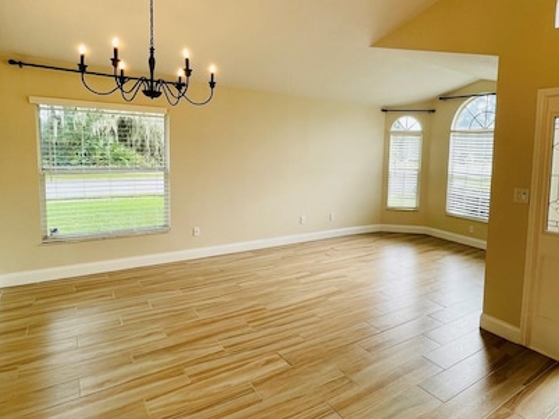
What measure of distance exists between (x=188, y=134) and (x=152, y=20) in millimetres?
1934

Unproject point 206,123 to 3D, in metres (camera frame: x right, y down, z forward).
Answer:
(-0.97, -1.24, 5.37)

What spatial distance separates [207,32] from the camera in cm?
389

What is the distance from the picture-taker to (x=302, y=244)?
20.9 ft

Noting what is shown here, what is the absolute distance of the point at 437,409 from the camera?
2289mm

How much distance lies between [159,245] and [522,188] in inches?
177

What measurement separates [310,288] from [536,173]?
269cm

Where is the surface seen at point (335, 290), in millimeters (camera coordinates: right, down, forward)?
(698, 932, 4297)

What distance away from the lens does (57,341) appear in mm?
3460

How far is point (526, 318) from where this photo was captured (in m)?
2.86

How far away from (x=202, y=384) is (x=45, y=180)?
3.27m

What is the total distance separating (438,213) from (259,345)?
4.80 metres

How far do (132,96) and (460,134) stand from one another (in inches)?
204

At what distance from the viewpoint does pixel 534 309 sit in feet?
9.16

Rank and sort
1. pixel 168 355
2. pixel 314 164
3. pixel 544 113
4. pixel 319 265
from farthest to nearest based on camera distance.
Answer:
pixel 314 164
pixel 319 265
pixel 168 355
pixel 544 113

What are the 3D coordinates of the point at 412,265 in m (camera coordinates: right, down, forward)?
(1.95, 0.80, 5.10)

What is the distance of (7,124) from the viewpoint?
4.47 metres

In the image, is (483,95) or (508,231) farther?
(483,95)

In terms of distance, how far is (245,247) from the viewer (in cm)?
600

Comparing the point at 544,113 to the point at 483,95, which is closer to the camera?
the point at 544,113

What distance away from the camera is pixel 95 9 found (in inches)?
137

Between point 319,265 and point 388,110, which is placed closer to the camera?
point 319,265

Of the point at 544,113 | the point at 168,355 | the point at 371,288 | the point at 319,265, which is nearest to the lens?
the point at 544,113
